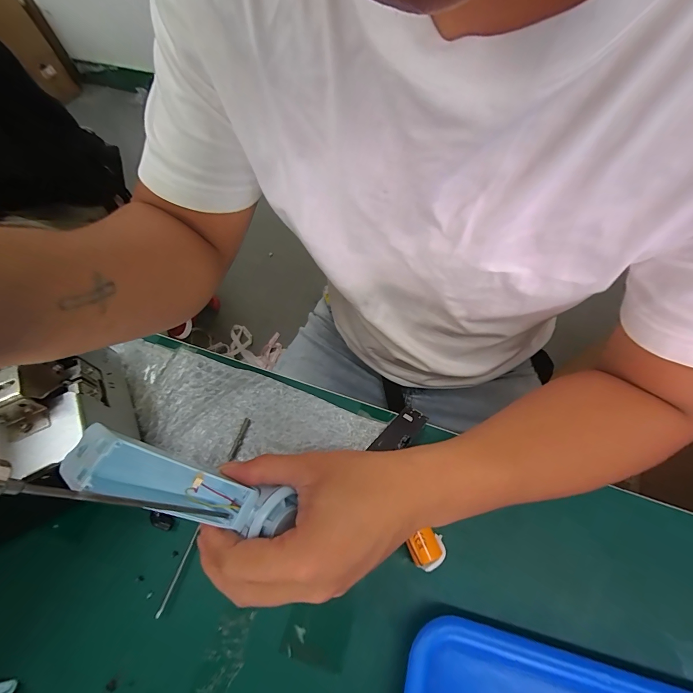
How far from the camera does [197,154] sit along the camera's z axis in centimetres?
23.9

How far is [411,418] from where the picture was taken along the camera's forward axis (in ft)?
0.992

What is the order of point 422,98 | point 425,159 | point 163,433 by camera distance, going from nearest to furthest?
point 422,98, point 425,159, point 163,433

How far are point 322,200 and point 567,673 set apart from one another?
36.4 centimetres

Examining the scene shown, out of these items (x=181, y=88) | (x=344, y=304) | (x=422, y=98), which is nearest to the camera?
(x=422, y=98)

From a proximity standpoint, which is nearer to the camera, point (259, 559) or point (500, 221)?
point (259, 559)

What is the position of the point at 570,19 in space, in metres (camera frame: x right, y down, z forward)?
(0.088, -0.128, 0.133)

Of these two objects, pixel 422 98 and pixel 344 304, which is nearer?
pixel 422 98

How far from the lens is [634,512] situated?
0.274 meters

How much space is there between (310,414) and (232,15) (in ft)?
0.906

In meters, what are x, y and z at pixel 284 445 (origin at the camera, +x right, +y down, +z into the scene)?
(-0.054, 0.085, 0.291)

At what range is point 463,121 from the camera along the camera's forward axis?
17.1cm

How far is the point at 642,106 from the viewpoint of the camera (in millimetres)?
152

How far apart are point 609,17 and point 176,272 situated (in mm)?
251

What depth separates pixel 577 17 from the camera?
0.131 m

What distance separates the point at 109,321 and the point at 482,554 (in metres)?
0.301

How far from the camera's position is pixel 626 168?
0.168m

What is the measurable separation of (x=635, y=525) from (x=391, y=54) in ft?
1.212

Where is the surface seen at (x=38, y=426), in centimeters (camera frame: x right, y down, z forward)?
(-20.4, 5.3, 22.4)

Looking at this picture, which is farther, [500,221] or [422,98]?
[500,221]

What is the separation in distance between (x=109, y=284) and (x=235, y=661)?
0.258 meters

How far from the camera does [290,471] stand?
0.703 feet

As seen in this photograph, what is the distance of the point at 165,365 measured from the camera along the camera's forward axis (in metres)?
0.336
